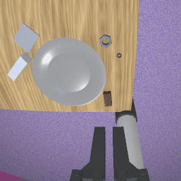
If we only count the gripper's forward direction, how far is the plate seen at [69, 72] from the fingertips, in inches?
12.3 inches in the pointing direction.
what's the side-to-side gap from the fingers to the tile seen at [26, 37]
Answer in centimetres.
Estimate: 26.1 centimetres to the left.
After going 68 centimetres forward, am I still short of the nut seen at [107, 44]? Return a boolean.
false
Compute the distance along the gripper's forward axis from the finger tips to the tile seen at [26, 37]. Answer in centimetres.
About 31.7 centimetres.
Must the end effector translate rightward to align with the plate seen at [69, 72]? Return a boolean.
false
